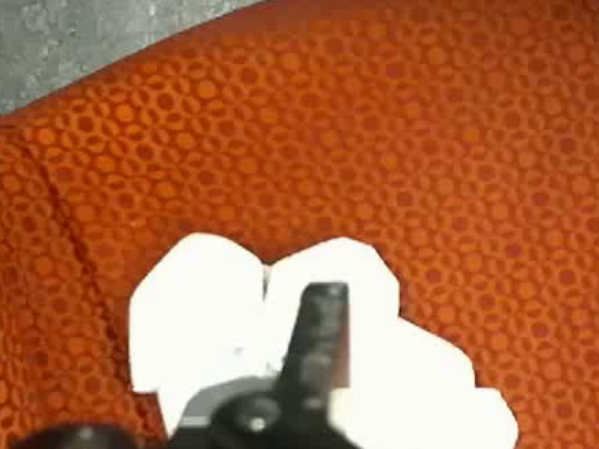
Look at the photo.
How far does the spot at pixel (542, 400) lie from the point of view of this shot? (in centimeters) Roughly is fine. 70 cm.
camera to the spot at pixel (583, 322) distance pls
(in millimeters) 696 mm.
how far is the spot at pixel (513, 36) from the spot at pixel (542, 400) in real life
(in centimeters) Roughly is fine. 26 cm.
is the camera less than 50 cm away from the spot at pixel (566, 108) No.
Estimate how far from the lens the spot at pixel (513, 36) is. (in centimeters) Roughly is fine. 67 cm.
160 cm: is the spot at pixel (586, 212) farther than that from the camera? No.
